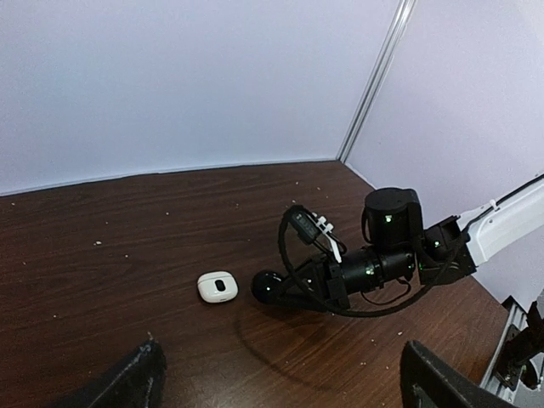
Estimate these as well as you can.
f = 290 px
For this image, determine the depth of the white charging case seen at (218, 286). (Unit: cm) Maybe 37.1 cm.
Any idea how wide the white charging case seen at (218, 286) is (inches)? About 2.1 in across.
